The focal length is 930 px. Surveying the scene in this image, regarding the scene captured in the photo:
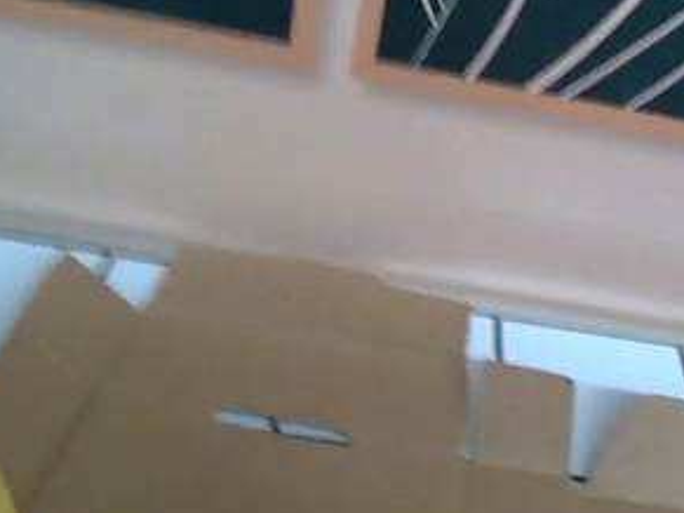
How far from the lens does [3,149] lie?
506 mm

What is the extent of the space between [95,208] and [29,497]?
184mm

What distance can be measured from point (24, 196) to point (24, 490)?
192 millimetres

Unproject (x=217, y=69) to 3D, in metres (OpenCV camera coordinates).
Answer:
(-0.061, -0.093, 0.464)

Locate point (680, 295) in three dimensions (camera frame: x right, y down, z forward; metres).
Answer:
(0.188, 0.022, 0.503)

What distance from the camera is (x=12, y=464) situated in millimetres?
383

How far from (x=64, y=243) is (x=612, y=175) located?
0.927ft

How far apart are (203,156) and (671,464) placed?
0.276 meters

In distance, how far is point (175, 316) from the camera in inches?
18.09

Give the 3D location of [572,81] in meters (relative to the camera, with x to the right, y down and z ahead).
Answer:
(0.113, -0.086, 0.441)

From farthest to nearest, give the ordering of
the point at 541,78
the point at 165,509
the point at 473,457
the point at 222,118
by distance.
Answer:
the point at 222,118 → the point at 541,78 → the point at 473,457 → the point at 165,509

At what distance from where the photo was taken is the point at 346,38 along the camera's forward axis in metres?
0.445

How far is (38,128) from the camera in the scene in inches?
19.52

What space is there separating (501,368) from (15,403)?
0.217 meters

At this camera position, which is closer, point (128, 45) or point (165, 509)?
point (165, 509)

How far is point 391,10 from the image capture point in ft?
1.421

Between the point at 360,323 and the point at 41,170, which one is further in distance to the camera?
the point at 41,170

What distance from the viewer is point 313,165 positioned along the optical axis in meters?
0.488

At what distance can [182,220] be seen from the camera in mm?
515

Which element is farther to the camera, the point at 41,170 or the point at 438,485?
the point at 41,170

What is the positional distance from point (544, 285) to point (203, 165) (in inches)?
7.63

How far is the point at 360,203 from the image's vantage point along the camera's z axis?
0.497 m

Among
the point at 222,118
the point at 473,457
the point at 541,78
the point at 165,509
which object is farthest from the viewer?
the point at 222,118
